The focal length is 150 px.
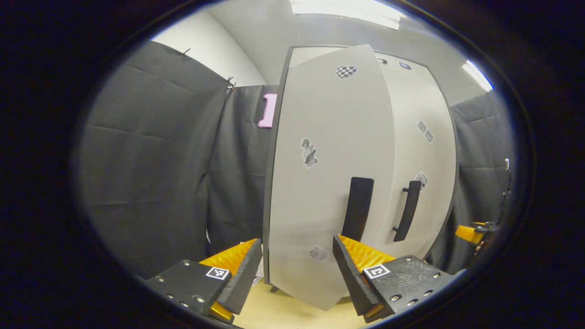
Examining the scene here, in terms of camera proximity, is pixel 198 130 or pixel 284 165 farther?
pixel 198 130

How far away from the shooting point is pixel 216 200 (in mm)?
919

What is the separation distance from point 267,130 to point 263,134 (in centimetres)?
4.6

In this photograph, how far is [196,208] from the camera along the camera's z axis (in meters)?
0.81

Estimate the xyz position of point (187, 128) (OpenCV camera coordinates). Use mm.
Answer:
(-715, -291, 763)

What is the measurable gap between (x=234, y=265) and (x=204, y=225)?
1.05 metres

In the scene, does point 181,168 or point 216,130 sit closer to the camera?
point 181,168

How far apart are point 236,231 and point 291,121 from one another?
96.4 centimetres

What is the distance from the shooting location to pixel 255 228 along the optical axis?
0.92 m

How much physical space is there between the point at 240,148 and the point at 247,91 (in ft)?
1.93

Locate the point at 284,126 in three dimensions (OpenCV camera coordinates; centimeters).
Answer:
(-2.2, -10.9, 34.2)

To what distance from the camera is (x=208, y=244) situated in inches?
33.12

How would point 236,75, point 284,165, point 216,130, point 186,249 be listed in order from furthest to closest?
1. point 236,75
2. point 216,130
3. point 186,249
4. point 284,165

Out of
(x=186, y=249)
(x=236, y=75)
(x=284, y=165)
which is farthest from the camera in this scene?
(x=236, y=75)

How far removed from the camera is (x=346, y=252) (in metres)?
0.10

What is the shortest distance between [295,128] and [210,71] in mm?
1193

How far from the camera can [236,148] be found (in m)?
0.99

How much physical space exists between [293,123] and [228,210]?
88.5 cm

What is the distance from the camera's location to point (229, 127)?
1.01m

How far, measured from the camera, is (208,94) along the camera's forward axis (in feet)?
2.92

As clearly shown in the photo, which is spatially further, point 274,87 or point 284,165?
point 274,87

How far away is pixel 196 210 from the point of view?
2.626ft

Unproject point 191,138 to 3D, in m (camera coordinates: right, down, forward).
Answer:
(-0.699, -0.217, 0.802)
